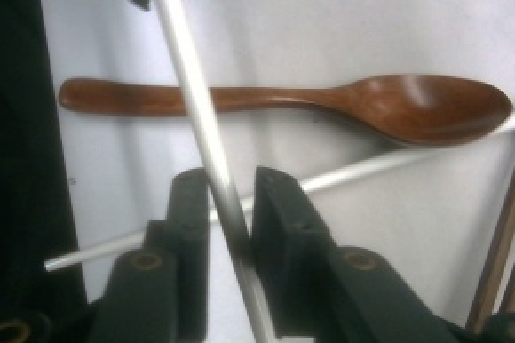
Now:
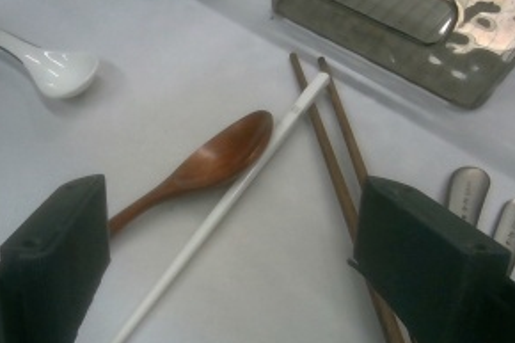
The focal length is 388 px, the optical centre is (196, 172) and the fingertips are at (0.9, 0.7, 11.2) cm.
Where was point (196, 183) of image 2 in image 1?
[366, 116]
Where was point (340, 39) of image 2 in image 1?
out of view
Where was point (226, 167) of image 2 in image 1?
[415, 125]
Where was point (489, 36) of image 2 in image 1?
out of view
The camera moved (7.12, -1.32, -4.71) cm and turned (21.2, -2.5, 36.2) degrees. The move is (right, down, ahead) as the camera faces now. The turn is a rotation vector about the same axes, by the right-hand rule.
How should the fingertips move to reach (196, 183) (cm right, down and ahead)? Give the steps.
Same point in image 1: (366, 116)
Lens distortion: small
With the camera's turn undone = (366, 116) rotated by (-21.2, 2.5, -36.2) degrees = (358, 157)
Shift in x = 358 - 196 = 162 px
Pixels from centre = 358 - 196 = 162 px
Depth = (focal length * move right - pixels from centre * move ahead) / shift = (388 * 7.12 - 162 * (-4.71)) / 162 = (2762.56 - (-763.02)) / 162 = 3525.58 / 162 = 21.8 cm
Right of the camera = (x - centre x) * depth / focal length = (196 - 196) * 21.8 / 388 = 0.0 cm
Down from the camera = (y - centre y) * depth / focal length = (183 - 172) * 21.8 / 388 = 0.6 cm
From the fingertips = (right, down, depth) - fingertips = (0.0, 0.6, 21.8) - (0.9, 0.7, 11.2) = (-0.9, -0.1, 10.6) cm
Would the fingertips close on that exact spot? no
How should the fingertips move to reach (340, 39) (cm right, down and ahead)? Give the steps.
Same point in image 1: out of view, so can't triangulate
Depth ≈ 25.0 cm
Right of the camera = (x - centre x) * depth / focal length = (340 - 196) * 25.0 / 388 = 9.3 cm
Down from the camera = (y - centre y) * depth / focal length = (39 - 172) * 25.0 / 388 = -8.6 cm
From the fingertips = (right, down, depth) - fingertips = (9.3, -8.6, 25.0) - (0.9, 0.7, 11.2) = (8.4, -9.3, 13.8) cm
Would the fingertips close on that exact spot? no
